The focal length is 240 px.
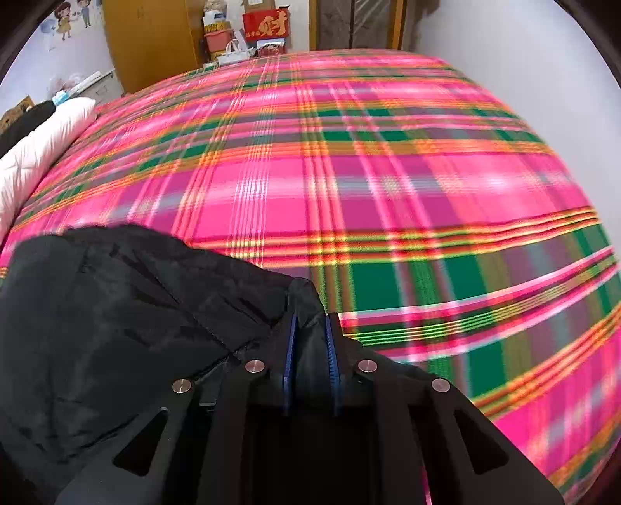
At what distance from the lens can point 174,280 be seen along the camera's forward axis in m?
0.16

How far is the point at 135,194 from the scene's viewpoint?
236mm

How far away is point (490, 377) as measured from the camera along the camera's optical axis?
0.398 ft

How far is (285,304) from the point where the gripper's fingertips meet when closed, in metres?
0.03

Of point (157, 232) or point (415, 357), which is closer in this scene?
point (415, 357)

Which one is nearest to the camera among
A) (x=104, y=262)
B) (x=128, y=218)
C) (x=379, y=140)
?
(x=104, y=262)

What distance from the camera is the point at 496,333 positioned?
13.6cm

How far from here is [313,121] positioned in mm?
294

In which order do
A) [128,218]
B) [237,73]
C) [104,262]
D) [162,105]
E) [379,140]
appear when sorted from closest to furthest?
[104,262]
[128,218]
[379,140]
[162,105]
[237,73]

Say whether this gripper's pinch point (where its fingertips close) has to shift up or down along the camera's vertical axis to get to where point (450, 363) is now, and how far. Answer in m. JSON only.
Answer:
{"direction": "down", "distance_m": 0.035}

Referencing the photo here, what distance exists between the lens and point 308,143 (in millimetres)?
263

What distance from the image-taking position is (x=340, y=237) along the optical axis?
190mm

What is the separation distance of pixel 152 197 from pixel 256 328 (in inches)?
8.22

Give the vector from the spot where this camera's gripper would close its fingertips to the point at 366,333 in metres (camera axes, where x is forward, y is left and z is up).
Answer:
(0.021, -0.037, -0.012)

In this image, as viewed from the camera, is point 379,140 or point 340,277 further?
point 379,140

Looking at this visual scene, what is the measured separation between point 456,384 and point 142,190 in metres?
0.38

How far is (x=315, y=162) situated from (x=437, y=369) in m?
0.23

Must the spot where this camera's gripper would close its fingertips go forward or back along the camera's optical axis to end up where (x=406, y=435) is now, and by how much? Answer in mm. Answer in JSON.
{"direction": "back", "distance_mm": 83}

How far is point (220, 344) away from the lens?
5.41 inches

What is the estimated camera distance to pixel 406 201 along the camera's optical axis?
0.21 meters

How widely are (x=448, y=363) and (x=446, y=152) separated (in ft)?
0.81

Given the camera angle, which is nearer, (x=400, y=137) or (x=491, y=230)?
(x=491, y=230)

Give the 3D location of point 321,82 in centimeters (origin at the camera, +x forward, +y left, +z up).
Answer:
(38.4, -2.5, 35.9)

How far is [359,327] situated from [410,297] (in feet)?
0.14

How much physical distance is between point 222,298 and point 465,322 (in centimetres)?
17.6

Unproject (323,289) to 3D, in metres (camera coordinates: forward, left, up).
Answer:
(0.167, -0.010, -0.021)

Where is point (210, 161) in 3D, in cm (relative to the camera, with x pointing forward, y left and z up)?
(25.6, 12.0, 12.2)
